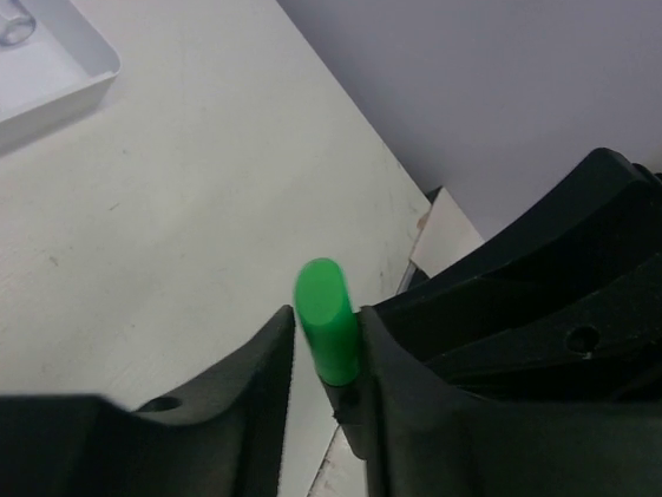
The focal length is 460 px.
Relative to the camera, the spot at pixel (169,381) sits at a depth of 33.6 cm.
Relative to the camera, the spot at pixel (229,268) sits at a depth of 40.9 cm.
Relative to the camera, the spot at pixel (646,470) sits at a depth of 3.1 cm.
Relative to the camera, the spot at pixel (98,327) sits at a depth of 31.7 cm.
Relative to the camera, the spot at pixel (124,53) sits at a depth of 41.6 cm.
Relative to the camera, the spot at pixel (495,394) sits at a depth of 14.6 cm.
